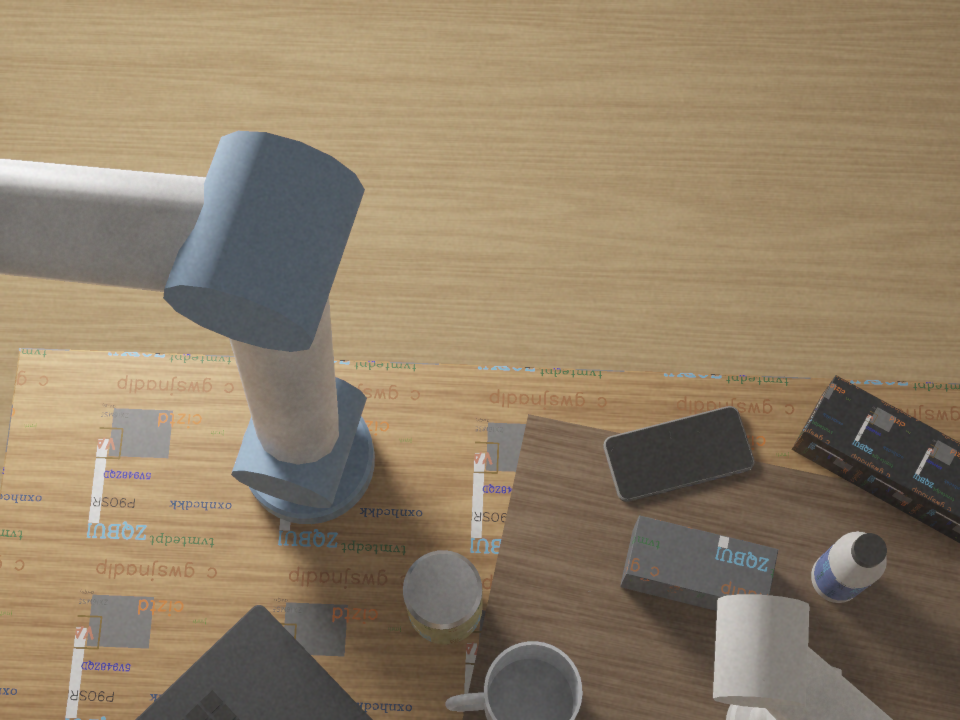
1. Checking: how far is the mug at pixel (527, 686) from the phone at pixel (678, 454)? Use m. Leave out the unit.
0.28
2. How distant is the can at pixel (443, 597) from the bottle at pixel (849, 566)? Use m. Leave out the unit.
0.38
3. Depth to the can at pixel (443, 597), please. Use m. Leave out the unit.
1.48
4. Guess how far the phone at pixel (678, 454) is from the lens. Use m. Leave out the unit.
1.63
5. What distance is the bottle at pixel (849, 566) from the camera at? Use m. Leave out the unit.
1.48
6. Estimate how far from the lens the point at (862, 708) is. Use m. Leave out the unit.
1.09
